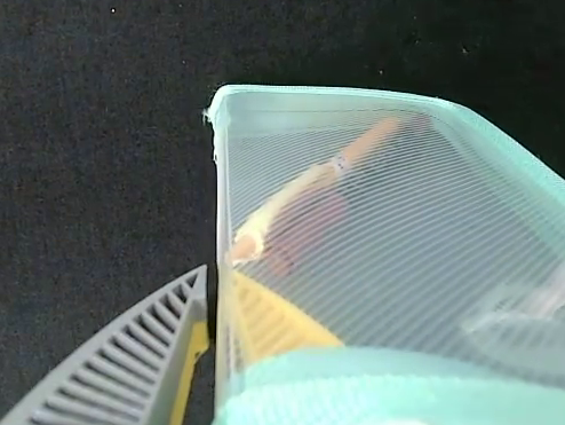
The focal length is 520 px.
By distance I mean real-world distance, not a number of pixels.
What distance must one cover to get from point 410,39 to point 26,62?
0.600 ft

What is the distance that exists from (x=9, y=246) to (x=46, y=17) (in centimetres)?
11.4

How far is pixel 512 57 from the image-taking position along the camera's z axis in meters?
0.256

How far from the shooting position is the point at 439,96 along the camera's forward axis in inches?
10.12

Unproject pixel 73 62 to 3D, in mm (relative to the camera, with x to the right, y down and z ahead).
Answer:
(-100, -72, 241)

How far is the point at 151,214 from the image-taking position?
25.7cm

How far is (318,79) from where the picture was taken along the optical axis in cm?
25.1

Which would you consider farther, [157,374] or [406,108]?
[406,108]

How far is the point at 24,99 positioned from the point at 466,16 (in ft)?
0.701

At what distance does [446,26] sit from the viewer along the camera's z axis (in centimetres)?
25.1

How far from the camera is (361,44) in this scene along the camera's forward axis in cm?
25.0

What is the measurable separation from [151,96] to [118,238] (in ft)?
0.239

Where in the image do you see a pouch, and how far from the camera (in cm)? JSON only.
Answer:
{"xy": [390, 229], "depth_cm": 22.4}

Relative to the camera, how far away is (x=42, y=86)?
241 millimetres

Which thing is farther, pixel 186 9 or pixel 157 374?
pixel 186 9

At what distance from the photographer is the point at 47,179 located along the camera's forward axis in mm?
249

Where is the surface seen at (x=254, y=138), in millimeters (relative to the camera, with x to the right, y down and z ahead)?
(-13, -34, 237)

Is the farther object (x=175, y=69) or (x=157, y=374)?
(x=175, y=69)
